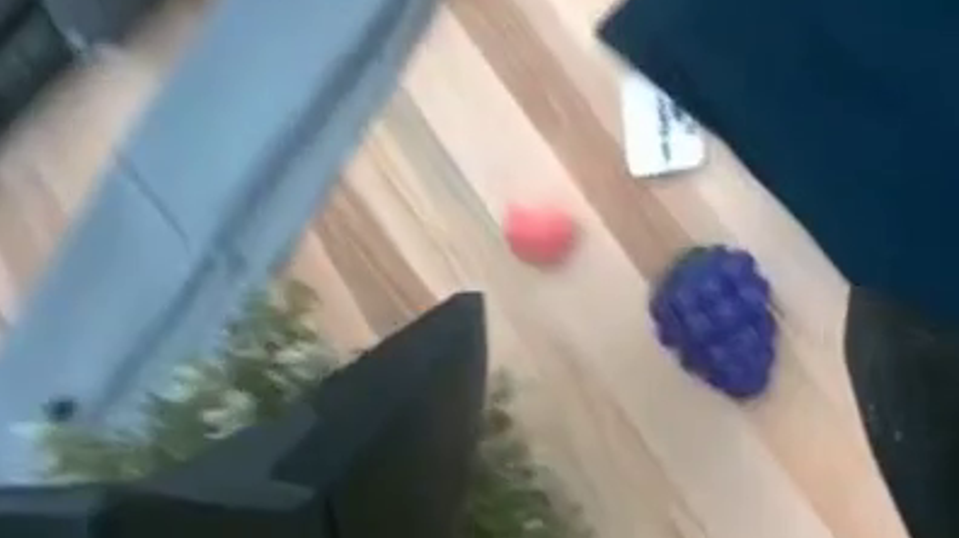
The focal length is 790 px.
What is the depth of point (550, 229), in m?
0.359
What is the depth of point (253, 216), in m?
0.439
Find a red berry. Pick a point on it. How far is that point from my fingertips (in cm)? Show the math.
Where the fingertips would meet: pixel (669, 319), depth ≈ 10.9 cm
Red berry: pixel (538, 233), depth ≈ 35.8 cm
Forward = object depth - fingertip depth = 35.8 - 10.9 = 24.9 cm
Right of the fingertips ≈ -3.5 cm
Down from the fingertips ≈ 0.4 cm
Distance = √(forward² + right² + down²) = √(24.9² + (-3.5)² + 0.4²) = 25.1 cm
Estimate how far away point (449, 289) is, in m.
0.393
